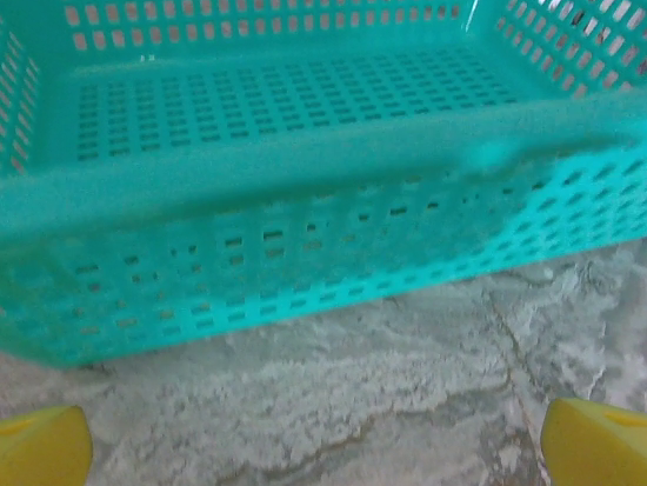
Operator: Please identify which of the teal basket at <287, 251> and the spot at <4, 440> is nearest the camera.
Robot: spot at <4, 440>
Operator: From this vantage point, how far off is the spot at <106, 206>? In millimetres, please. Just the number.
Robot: 71
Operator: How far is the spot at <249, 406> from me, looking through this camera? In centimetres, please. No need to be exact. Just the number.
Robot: 15
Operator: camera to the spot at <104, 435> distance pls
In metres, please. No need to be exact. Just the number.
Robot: 0.14
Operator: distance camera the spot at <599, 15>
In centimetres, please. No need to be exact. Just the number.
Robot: 25
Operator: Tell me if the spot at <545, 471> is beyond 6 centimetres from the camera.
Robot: yes
